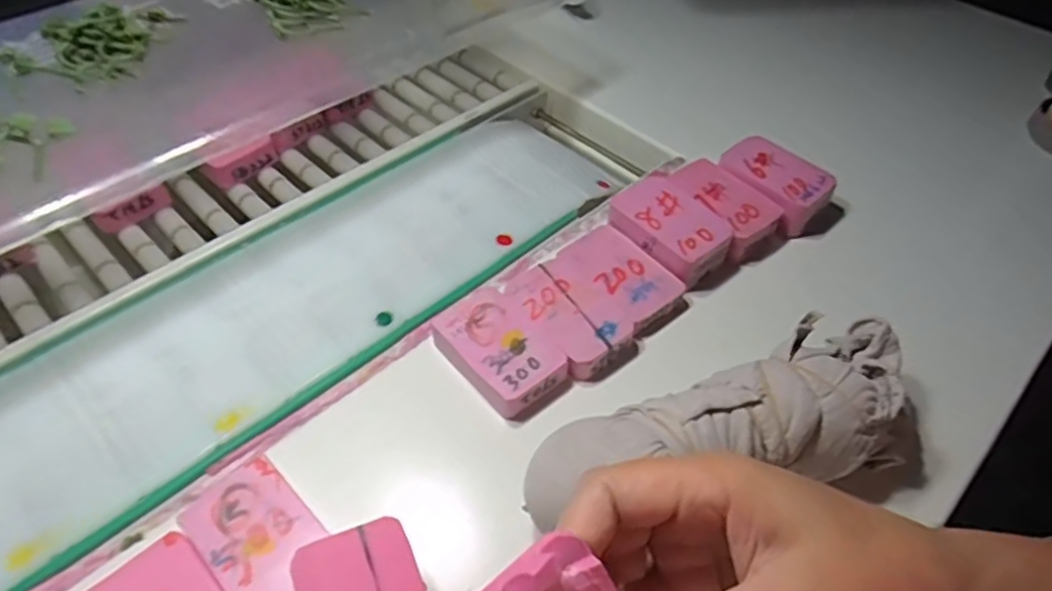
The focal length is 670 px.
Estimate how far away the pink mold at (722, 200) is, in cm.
43.9
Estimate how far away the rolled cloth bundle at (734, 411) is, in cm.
30.7
